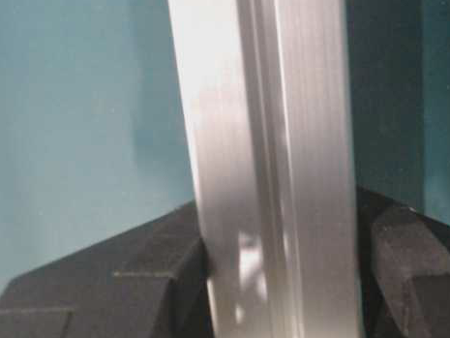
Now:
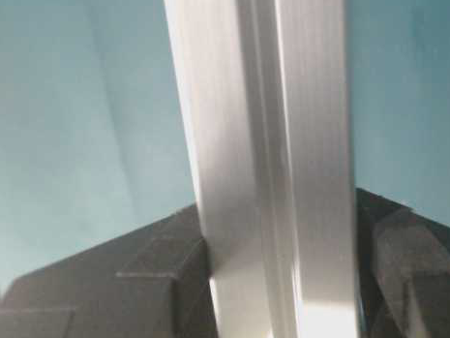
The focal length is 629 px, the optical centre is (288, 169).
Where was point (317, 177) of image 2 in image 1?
moved
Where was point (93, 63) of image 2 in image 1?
out of view
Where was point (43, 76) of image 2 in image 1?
out of view
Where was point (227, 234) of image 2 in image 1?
moved
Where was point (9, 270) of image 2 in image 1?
out of view
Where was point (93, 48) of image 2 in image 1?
out of view
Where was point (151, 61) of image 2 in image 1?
out of view
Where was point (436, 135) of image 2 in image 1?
out of view
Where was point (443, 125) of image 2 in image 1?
out of view
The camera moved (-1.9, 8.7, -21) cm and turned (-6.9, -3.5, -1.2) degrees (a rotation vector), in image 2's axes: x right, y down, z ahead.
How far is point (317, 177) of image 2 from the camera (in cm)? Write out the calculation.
Match in image 1: it moved, so can't triangulate
Depth by eye ≈ 11.4 cm
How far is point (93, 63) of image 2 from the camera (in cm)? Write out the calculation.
Match in image 1: out of view, so can't triangulate
Depth by eye ≈ 39.9 cm
